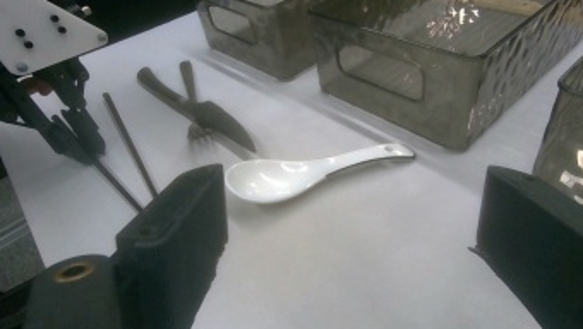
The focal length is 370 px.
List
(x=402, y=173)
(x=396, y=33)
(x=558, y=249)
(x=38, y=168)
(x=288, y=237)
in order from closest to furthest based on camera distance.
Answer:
1. (x=558, y=249)
2. (x=288, y=237)
3. (x=402, y=173)
4. (x=38, y=168)
5. (x=396, y=33)

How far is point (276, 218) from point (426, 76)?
0.137 m

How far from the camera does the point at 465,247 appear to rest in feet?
0.683

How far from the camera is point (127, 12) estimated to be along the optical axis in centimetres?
112.4

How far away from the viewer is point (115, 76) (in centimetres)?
44.4

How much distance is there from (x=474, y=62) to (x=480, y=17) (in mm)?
251

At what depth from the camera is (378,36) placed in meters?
0.258

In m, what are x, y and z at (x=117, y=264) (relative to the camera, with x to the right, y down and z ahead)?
(-0.030, 0.018, 0.068)

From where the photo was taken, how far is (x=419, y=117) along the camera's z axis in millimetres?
270

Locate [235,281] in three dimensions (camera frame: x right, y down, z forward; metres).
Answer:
(-0.032, 0.068, 0.220)

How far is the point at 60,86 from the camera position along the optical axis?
0.304m

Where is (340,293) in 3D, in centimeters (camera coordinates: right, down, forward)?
(2.7, 7.1, 20.3)

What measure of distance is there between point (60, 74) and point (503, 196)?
12.59 inches

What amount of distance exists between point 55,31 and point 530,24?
0.314 m

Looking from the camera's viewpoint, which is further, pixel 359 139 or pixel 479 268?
pixel 359 139

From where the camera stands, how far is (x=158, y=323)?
0.229 feet

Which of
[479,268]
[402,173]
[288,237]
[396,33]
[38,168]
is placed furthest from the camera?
[396,33]

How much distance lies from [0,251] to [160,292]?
4.582 feet

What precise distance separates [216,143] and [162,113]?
8.5cm

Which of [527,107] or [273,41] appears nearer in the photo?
[527,107]

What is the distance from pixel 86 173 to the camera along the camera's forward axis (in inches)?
12.58

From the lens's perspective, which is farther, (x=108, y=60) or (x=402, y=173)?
(x=108, y=60)

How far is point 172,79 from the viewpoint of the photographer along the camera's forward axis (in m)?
0.417
